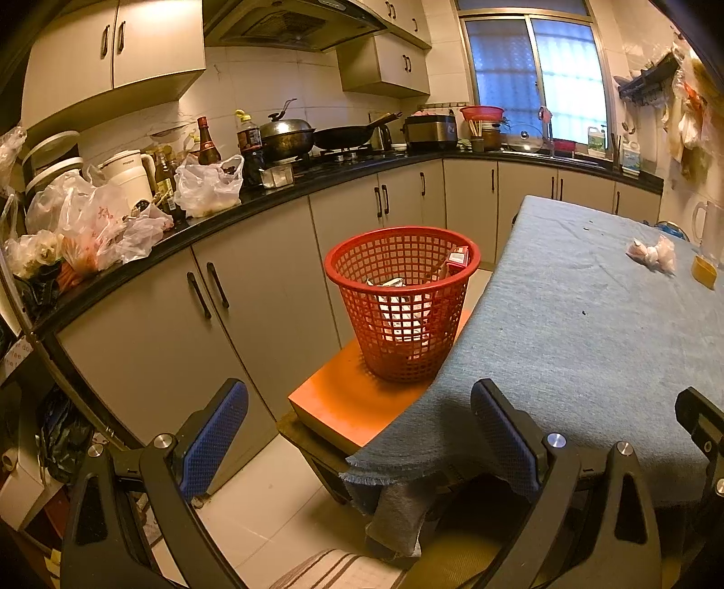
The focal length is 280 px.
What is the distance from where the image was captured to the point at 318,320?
974 mm

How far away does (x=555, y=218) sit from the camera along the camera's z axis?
45.6 cm

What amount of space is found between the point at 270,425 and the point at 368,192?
0.947m

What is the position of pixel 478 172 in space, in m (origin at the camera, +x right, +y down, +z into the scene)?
(0.716, -0.779, 1.436)

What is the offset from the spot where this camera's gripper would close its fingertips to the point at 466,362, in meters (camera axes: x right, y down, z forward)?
(0.078, 0.009, 0.059)

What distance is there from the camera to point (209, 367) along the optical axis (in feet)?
2.136

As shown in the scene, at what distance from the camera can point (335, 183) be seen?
2.863 feet

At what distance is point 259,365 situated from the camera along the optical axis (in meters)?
0.797

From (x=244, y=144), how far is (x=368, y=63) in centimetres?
113.4

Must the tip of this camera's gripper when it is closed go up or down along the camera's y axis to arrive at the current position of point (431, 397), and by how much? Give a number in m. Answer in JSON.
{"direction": "down", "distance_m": 0.031}

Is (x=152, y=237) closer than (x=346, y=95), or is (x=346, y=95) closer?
(x=152, y=237)

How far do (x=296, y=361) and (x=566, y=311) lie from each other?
0.851m

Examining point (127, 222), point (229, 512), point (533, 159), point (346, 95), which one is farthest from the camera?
point (346, 95)

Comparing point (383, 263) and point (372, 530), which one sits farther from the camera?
point (383, 263)

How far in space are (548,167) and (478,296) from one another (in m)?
0.881

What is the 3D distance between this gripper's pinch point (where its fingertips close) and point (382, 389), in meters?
0.291

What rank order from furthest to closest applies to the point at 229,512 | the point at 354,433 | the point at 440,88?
the point at 440,88, the point at 229,512, the point at 354,433

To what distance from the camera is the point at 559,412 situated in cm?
13.5

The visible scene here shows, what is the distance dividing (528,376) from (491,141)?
6.366ft

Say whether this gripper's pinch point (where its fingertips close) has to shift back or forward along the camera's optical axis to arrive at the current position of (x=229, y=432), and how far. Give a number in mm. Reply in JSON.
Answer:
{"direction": "back", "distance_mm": 46}

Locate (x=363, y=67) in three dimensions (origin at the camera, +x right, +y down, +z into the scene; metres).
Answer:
(0.021, -1.428, 1.252)

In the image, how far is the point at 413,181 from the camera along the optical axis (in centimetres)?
130.3

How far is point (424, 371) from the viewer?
1.285 ft

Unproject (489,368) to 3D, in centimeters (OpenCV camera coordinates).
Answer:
(9.3, 4.7, 18.0)

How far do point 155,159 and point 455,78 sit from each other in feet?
6.973

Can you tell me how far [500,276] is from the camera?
285mm

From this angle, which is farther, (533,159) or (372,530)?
(533,159)
